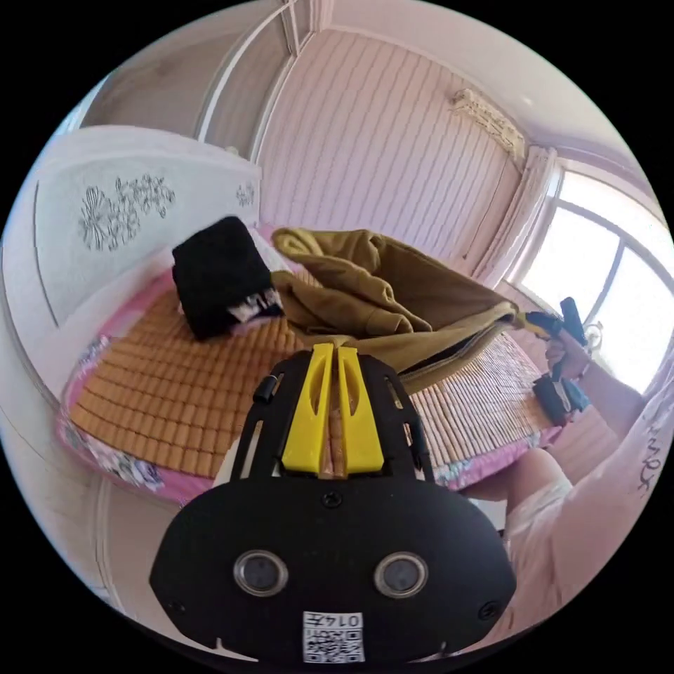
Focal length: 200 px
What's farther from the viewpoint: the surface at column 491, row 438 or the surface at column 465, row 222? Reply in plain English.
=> It's the surface at column 465, row 222.
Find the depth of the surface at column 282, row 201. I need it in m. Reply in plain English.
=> Around 1.598 meters.
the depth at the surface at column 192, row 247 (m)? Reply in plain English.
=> That's 0.462 meters.
